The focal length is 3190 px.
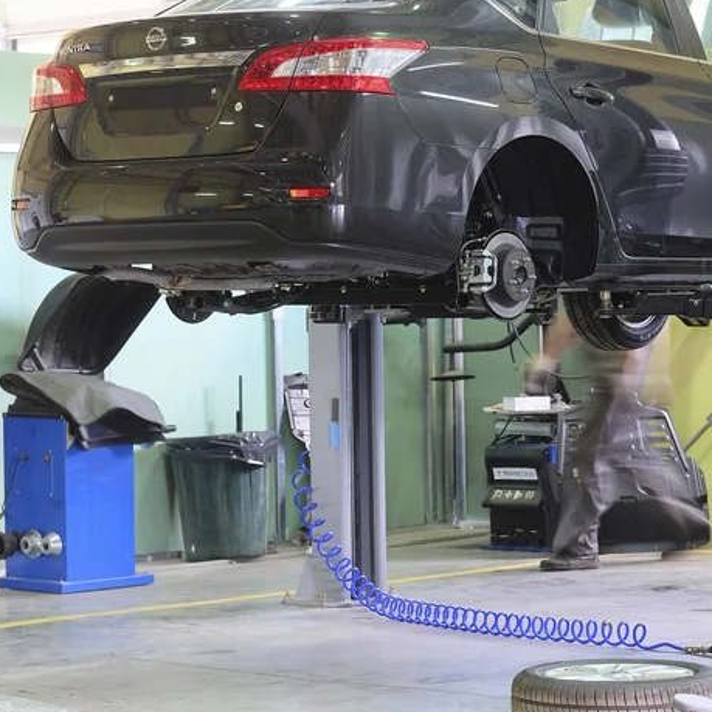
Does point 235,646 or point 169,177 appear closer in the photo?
point 169,177

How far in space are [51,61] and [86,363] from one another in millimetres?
7713

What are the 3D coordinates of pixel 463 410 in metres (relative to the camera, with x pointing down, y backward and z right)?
(0.39, -22.67, 0.76)

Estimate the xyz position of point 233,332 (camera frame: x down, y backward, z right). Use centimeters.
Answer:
(-15, -2021, -78)

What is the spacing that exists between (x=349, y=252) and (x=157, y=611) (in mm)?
6688

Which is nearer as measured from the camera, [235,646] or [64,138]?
[64,138]

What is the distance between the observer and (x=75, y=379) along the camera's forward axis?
1714cm

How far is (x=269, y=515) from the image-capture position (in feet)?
66.8

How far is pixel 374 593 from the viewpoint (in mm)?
15096

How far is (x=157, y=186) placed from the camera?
9.29 m

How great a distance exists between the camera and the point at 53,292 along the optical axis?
17.6 m

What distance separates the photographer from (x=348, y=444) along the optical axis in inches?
603

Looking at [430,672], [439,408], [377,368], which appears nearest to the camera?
[430,672]

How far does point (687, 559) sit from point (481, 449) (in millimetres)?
4172

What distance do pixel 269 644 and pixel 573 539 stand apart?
15.0 ft

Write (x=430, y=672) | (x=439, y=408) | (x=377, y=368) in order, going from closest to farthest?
(x=430, y=672), (x=377, y=368), (x=439, y=408)

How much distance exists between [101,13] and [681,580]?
1136 centimetres

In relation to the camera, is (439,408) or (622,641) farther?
(439,408)

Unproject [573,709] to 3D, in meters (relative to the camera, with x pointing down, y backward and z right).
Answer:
(1.04, -9.39, 0.64)

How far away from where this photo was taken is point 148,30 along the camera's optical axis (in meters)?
9.80

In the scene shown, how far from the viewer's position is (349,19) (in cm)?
940

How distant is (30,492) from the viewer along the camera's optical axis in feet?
55.7

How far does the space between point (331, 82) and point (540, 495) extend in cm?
1047
